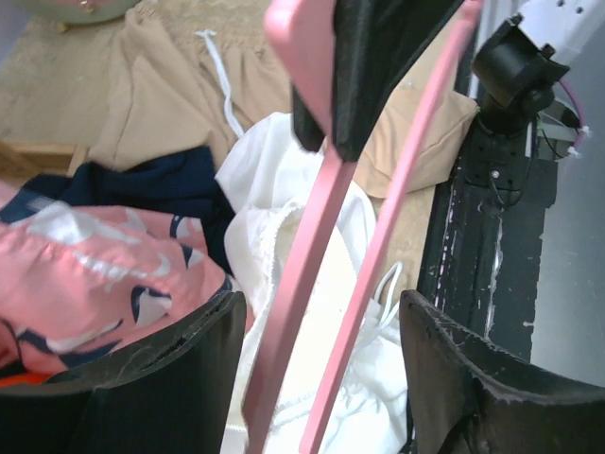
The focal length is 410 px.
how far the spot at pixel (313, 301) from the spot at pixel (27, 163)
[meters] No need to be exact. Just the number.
0.44
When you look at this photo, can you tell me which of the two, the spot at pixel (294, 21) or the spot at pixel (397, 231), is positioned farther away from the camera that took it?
spot at pixel (397, 231)
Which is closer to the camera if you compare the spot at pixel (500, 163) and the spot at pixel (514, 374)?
spot at pixel (514, 374)
